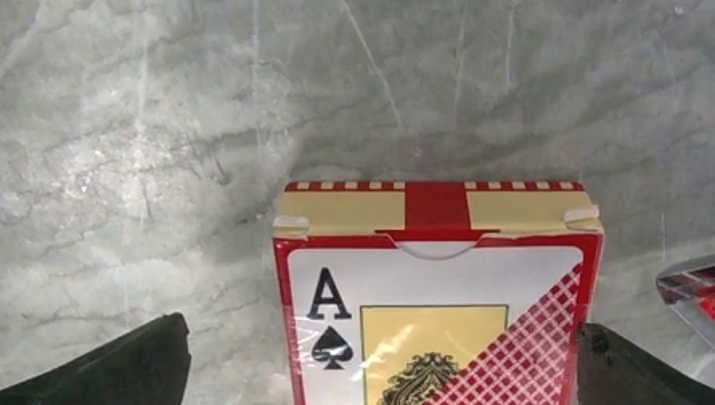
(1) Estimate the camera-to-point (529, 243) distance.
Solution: 5.4in
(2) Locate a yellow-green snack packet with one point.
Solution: no yellow-green snack packet visible
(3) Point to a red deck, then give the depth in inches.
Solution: (433, 349), 5.9in
